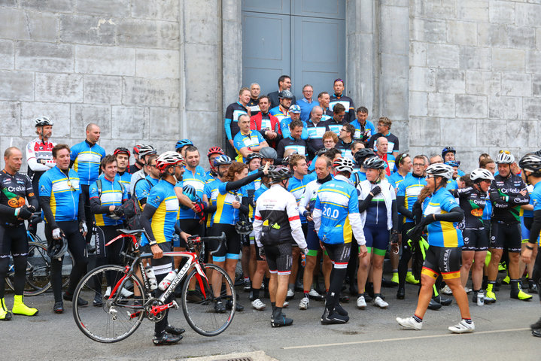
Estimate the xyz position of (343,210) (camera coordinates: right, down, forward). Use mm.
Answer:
(972, 406, 8266)

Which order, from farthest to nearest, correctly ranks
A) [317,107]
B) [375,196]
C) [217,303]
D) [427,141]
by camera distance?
[427,141] → [317,107] → [375,196] → [217,303]

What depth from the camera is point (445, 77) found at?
14250 millimetres

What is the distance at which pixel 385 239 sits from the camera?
9.41 m

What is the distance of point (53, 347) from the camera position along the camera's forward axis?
6797 mm

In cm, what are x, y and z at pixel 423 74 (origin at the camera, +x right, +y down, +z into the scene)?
(347, -240, 1408)

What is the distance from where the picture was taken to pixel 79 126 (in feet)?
38.0

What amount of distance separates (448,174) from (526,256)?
1368mm

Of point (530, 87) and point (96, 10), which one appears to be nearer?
point (96, 10)

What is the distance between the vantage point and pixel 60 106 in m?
11.5

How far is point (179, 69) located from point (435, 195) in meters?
6.40

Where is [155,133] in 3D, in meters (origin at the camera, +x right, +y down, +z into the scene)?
(-2.25, -0.92, 12.11)

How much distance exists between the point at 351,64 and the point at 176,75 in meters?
3.88

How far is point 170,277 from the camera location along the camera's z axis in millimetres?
6969

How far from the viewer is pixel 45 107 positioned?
1140 cm

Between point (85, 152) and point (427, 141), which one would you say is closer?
point (85, 152)

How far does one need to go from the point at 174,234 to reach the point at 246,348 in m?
2.76

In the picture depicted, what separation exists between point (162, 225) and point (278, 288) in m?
1.77

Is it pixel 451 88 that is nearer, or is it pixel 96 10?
pixel 96 10

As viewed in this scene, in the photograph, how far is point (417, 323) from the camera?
25.1 ft

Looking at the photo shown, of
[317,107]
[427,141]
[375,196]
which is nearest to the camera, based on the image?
[375,196]

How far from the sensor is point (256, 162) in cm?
948

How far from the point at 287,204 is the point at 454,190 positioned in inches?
108
